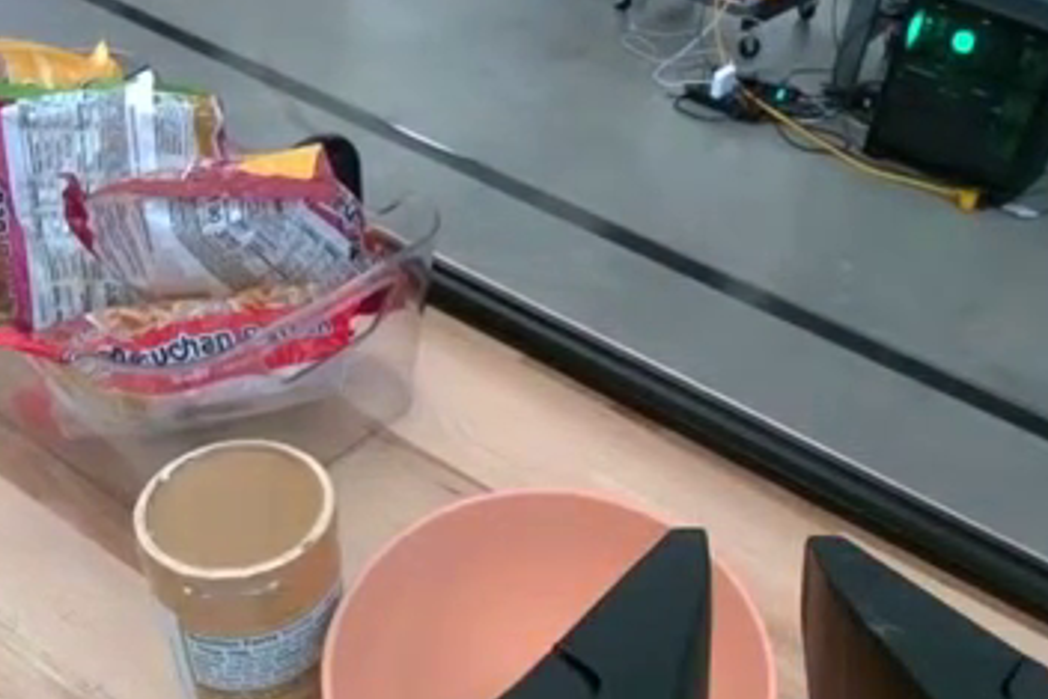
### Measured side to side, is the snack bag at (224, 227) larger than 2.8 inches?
No.

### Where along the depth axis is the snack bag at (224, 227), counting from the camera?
15.6 inches.

